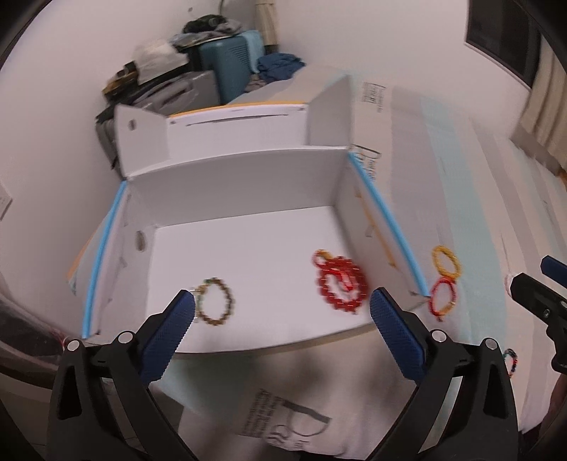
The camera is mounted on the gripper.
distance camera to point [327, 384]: 216 mm.
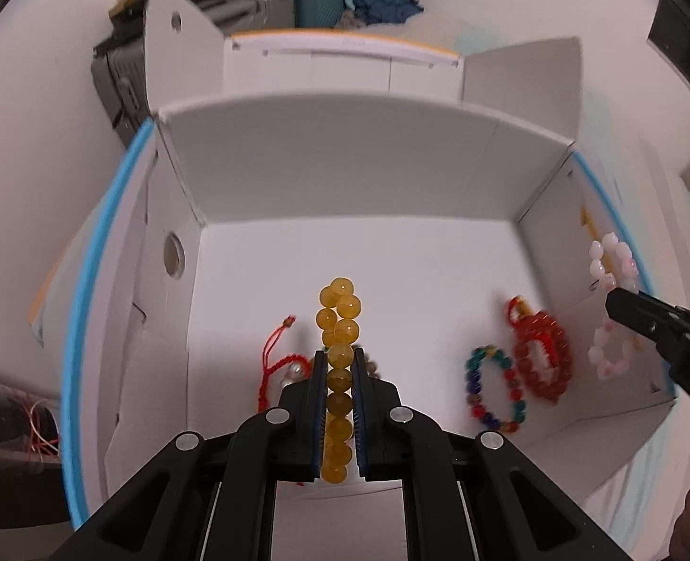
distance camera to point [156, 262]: 155 mm.
